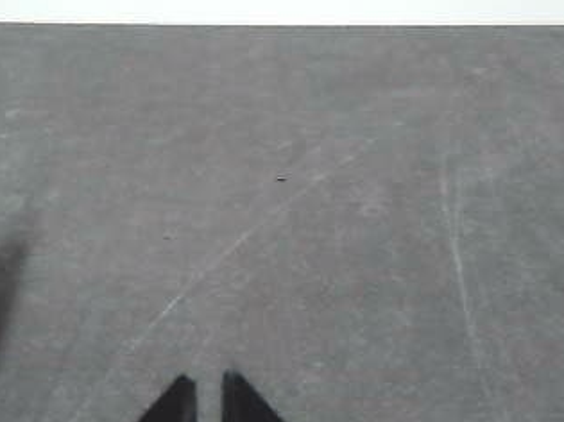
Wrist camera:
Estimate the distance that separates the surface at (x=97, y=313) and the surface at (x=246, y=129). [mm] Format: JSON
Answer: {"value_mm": 213}
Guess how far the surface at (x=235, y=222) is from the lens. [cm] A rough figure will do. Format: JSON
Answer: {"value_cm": 43}
